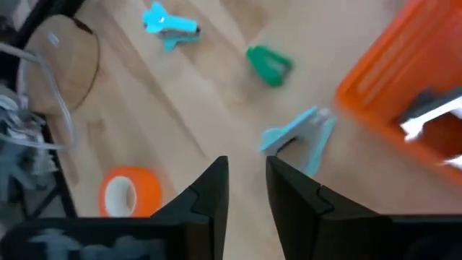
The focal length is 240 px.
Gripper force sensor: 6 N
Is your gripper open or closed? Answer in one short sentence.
My gripper is partly open, with a gap between its fingers.
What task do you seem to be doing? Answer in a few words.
Picking up small items from a table
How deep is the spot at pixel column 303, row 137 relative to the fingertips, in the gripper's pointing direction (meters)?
Still 0.069 m.
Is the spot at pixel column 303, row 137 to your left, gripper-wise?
nope
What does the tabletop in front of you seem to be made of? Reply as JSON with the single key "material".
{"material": "wood"}
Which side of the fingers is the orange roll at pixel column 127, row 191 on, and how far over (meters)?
0.116 m to the left, approximately.
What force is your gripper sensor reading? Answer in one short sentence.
The gripper force sensor reads 6 N.
